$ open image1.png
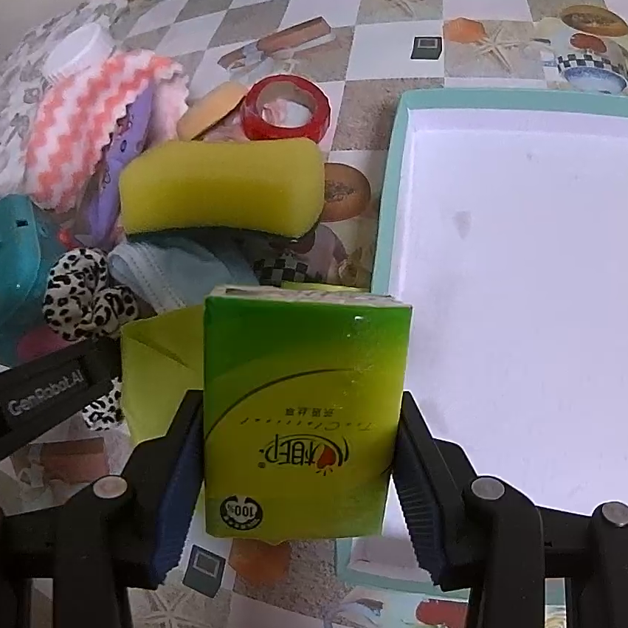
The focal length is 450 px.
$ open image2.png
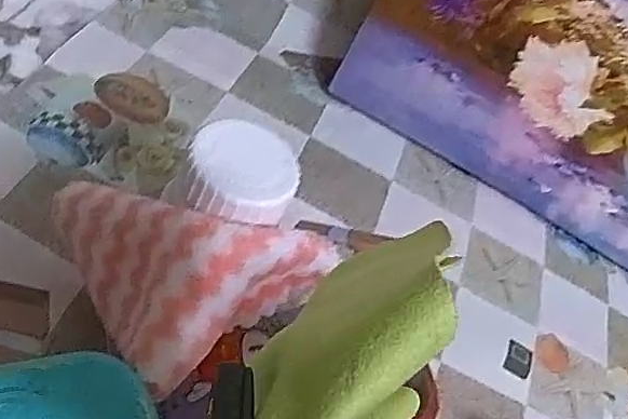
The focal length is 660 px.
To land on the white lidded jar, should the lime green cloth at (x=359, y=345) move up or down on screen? up
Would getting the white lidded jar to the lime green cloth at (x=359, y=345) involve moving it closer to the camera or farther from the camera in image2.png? closer
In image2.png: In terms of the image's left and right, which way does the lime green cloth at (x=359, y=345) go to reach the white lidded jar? left
